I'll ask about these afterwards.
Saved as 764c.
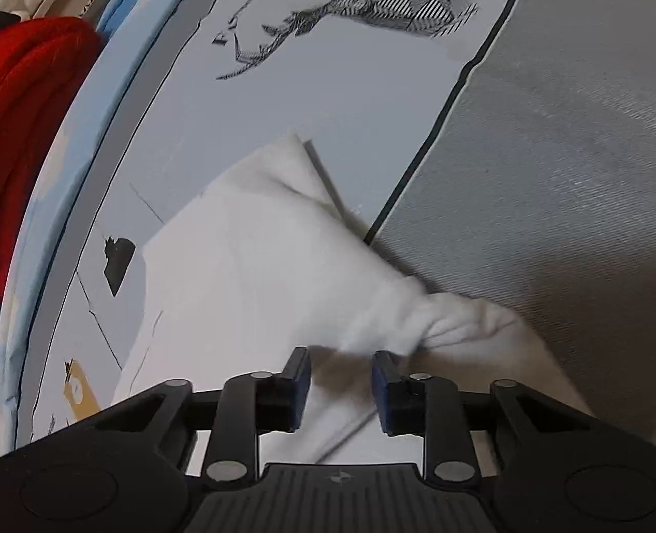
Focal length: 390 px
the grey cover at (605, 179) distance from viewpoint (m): 0.135
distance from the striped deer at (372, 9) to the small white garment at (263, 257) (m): 0.185
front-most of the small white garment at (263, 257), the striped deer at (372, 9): small white garment
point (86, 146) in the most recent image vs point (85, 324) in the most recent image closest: point (85, 324) in the most recent image
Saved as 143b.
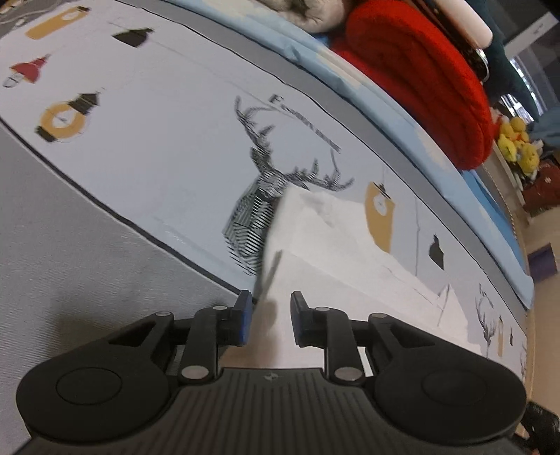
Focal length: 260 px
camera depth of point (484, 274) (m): 0.518
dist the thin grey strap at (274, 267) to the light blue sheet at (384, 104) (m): 0.473
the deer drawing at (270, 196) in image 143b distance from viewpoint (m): 0.265
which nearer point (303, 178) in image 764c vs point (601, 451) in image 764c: point (601, 451) in image 764c
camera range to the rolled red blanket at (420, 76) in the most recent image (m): 0.474
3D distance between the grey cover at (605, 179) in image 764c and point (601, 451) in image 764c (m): 0.131
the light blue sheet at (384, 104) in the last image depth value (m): 0.483
